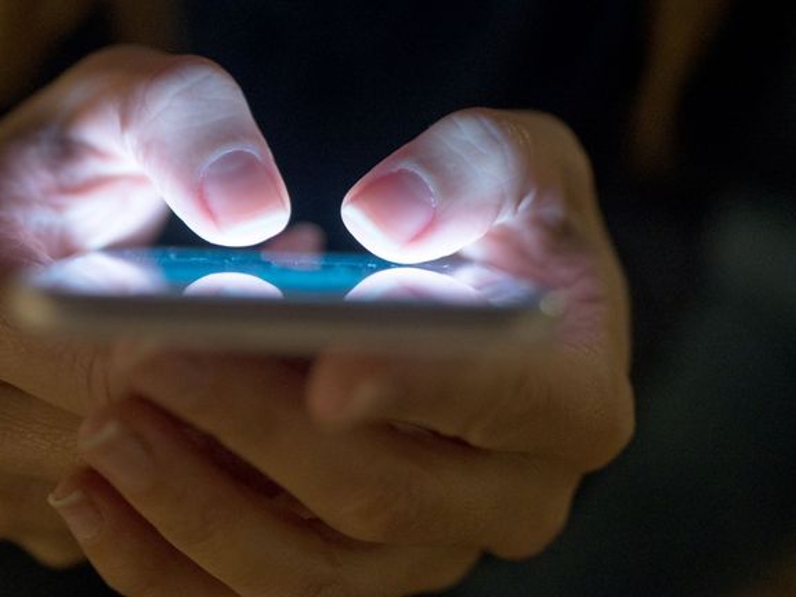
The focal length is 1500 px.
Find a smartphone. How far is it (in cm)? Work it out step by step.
Position in the image: (282, 301)
Edge pixels: (13, 293), (560, 310)
Apparent size = sqrt((560 - 13)**2 + (310 - 293)**2) = 547 px
True size ~ 7.1 cm
Distance from the camera = focal length * true size / apparent size = 1500 * 7.1 / 547 = 19.5 cm
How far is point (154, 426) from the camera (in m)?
0.25
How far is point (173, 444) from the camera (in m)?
0.25
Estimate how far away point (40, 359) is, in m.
0.26
